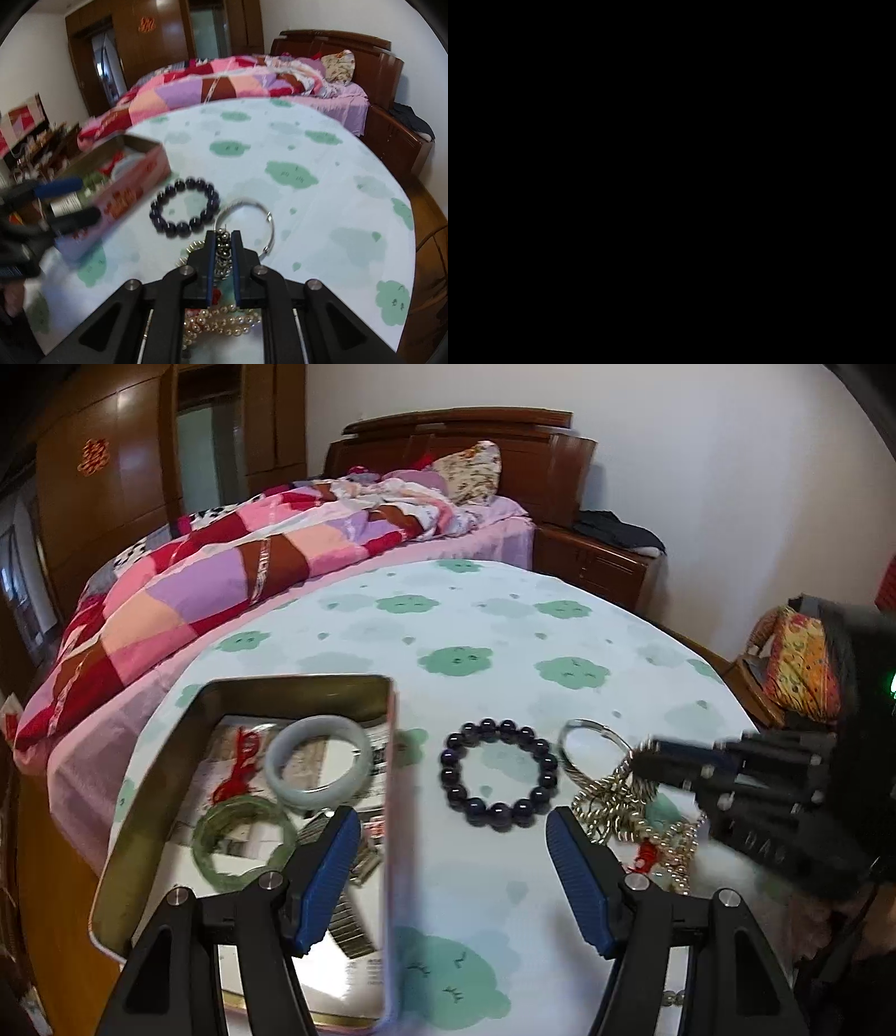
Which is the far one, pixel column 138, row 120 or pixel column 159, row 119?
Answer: Pixel column 138, row 120.
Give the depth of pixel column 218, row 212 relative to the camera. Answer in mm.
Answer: 188 millimeters.
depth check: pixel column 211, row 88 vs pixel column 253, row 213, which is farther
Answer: Pixel column 211, row 88.
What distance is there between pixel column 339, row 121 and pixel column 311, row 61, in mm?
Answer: 615 millimeters.
